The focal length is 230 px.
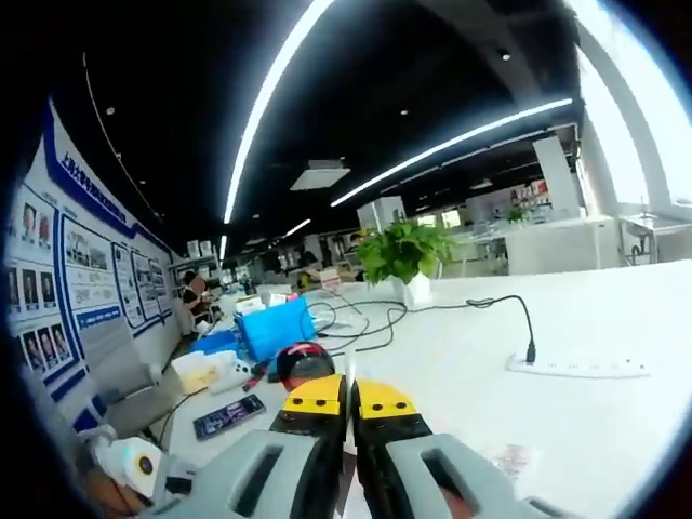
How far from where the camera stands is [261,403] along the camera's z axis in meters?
0.363

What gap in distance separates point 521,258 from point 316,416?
1.044 meters

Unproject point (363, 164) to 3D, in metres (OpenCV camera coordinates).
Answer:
(0.092, -1.949, 4.072)

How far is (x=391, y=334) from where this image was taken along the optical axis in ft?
2.011

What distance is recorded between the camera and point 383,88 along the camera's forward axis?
2.027 meters

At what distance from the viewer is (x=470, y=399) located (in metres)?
0.271

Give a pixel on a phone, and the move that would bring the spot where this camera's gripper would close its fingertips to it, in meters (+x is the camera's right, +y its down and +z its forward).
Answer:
(227, 416), offset (-0.265, 0.234, 0.191)

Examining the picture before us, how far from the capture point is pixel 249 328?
1.918 feet

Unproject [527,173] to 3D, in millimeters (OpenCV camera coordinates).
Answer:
(3834, -2136, 3870)

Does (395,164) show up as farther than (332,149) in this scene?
Yes

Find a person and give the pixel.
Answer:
(195, 294)

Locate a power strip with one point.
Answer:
(584, 368)

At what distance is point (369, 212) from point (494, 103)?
3.542 meters

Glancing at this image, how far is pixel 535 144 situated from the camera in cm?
323.6

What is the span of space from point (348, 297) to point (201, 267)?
510.0cm

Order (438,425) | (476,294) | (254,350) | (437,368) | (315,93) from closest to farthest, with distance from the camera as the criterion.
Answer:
(438,425) → (437,368) → (254,350) → (476,294) → (315,93)

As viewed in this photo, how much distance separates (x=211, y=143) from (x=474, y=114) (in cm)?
371.6

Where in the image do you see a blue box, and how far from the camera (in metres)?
(279, 324), 0.639 metres

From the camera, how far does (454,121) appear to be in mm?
2796

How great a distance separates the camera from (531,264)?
30.40 inches

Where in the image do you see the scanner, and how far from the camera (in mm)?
(305, 360), 308 mm

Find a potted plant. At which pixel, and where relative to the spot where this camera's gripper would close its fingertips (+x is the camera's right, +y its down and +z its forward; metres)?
(406,254), offset (0.145, -0.097, 0.625)

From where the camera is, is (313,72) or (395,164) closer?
(313,72)
